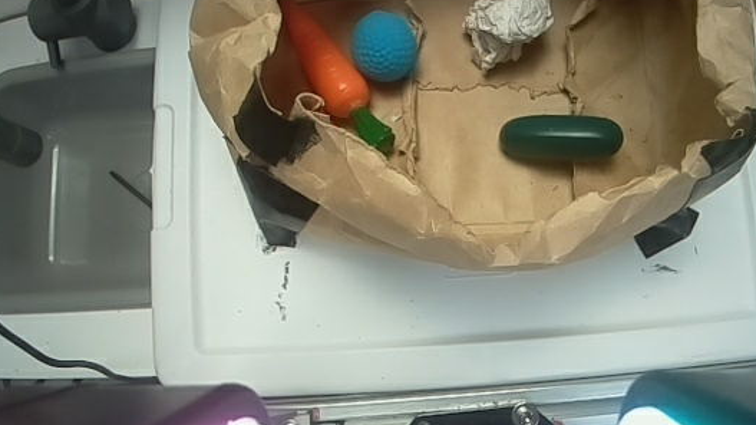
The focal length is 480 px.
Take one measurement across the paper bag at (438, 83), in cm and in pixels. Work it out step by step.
Physical size: about 23.6 cm
Endpoints: (198, 83), (755, 83)
Size in the image = 755 - 198 = 557 px
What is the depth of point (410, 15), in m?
0.301
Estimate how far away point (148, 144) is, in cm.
33.9
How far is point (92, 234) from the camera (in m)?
0.331
